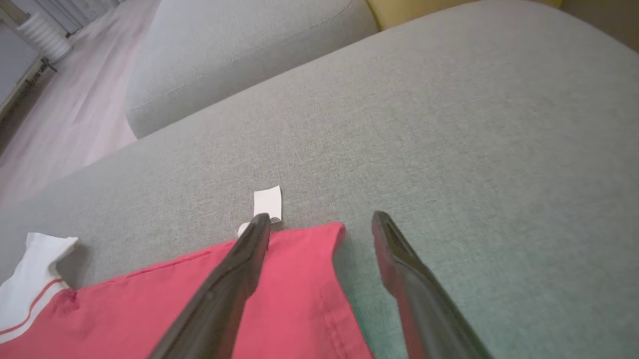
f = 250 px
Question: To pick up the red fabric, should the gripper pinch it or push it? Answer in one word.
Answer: Pinch

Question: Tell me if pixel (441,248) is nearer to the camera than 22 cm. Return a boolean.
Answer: True

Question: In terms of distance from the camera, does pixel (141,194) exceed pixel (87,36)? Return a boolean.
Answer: False

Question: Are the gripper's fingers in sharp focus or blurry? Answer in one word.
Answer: Blurry

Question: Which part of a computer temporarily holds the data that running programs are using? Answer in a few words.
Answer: The RAM, or main memory

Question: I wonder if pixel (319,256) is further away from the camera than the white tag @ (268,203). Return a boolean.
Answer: False

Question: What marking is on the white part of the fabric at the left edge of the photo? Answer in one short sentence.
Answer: It has a red stripe running across it.

